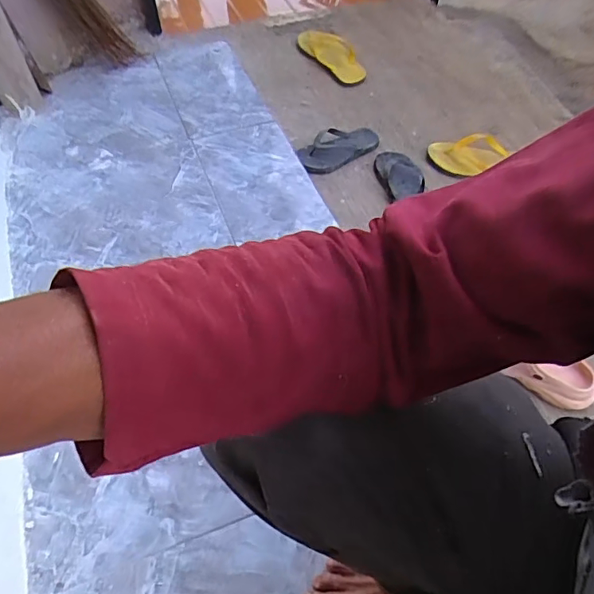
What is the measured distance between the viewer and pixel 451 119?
1.25 metres

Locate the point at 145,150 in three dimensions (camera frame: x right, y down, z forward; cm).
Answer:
(-33.0, -31.8, 110.2)

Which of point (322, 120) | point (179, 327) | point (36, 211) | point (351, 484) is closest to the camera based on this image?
point (179, 327)

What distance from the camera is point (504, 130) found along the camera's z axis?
1.23m

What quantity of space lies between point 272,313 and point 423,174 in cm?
96.6

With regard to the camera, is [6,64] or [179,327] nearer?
[179,327]

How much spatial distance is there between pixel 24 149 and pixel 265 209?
1.859 ft

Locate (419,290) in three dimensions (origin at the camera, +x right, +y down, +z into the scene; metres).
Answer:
(0.059, -0.003, 0.243)

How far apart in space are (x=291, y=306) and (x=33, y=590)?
607mm

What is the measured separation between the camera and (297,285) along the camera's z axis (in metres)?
0.23

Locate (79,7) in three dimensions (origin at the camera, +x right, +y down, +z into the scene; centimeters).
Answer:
(-49.9, -66.3, 116.2)

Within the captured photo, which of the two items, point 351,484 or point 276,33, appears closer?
point 351,484

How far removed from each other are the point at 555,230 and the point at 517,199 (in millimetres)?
23

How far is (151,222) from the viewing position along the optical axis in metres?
0.97

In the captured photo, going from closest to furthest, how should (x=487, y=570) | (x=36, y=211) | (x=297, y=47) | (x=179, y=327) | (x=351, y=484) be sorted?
(x=179, y=327) < (x=351, y=484) < (x=487, y=570) < (x=36, y=211) < (x=297, y=47)

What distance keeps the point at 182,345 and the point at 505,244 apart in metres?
0.14

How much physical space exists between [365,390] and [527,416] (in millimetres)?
188

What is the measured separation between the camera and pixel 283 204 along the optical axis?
99.9cm

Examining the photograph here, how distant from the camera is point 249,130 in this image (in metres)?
1.15

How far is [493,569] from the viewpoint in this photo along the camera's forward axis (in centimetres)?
37.1

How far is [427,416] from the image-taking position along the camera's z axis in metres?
0.33

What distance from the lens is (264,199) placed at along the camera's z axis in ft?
3.32

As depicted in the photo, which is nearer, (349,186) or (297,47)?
(349,186)
